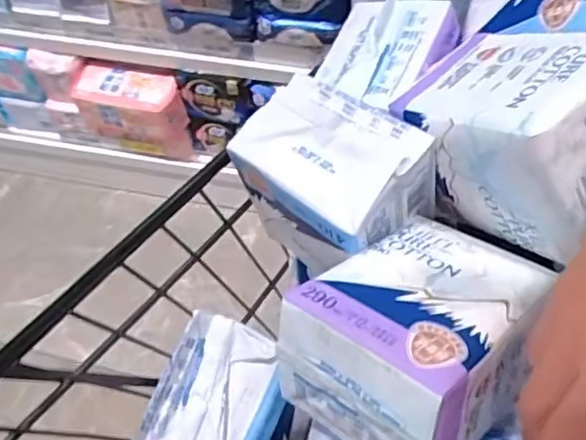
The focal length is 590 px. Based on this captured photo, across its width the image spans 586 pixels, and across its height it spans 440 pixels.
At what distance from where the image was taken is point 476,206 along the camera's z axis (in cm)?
32.2

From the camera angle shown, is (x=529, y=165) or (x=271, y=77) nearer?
(x=529, y=165)

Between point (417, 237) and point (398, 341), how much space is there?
85 millimetres

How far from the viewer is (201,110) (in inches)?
44.59

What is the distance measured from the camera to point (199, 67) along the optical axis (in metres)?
1.068

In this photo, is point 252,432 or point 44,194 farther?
point 44,194

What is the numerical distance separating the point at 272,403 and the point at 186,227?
1067 millimetres

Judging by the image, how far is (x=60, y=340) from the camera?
115.3 cm

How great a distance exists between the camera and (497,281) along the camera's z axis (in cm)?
29.1

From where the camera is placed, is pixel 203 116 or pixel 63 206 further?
pixel 63 206

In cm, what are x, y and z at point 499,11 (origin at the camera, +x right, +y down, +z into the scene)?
(12.8, -12.9, 36.4)

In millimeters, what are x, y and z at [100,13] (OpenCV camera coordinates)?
(-342, -366, 1049)

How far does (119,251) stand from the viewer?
29.1 cm

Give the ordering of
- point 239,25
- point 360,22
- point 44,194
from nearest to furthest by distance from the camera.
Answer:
1. point 360,22
2. point 239,25
3. point 44,194

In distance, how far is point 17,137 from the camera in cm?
132.9

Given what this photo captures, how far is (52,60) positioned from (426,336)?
107.2 centimetres

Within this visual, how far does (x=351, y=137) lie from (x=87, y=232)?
128.6 centimetres

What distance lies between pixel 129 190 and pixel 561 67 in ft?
4.059

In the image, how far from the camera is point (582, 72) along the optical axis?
0.253 meters

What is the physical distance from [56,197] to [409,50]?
49.15 inches

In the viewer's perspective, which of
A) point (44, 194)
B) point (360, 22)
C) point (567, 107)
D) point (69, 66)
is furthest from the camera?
point (44, 194)

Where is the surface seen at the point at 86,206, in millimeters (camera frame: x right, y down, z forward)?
(-511, -34, 1463)

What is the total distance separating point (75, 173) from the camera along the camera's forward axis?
4.558ft
